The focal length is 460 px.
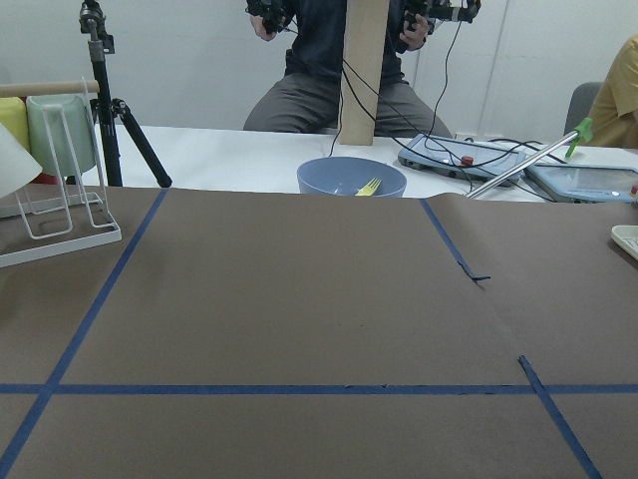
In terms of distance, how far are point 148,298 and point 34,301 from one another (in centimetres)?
10.6

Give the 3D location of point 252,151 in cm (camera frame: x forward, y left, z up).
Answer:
(120.1, 17.3, 23.5)

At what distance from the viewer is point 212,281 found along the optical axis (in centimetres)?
50.1

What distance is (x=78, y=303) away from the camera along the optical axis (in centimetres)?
45.3

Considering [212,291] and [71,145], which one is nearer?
[212,291]

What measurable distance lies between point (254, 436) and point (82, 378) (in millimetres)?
151

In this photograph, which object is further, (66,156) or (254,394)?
(66,156)

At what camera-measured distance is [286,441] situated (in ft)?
1.092

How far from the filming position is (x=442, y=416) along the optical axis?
0.362 meters

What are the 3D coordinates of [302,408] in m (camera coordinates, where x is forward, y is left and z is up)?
(0.360, 0.013, -0.129)

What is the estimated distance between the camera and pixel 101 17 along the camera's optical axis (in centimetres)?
75.5

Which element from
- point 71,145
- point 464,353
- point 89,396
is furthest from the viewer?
point 71,145

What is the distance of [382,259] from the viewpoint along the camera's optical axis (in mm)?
565

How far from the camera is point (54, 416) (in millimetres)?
337

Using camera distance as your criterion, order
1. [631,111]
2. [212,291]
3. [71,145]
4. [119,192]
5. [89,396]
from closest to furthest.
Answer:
1. [89,396]
2. [212,291]
3. [71,145]
4. [119,192]
5. [631,111]

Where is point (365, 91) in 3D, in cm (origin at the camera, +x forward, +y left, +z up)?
(123.1, -12.2, 40.0)

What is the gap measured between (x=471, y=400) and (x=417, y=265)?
0.678ft

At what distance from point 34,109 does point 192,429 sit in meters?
0.390

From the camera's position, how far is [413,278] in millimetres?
532

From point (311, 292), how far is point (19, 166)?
32.2 centimetres

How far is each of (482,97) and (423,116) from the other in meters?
1.282

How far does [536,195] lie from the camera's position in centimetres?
104.5
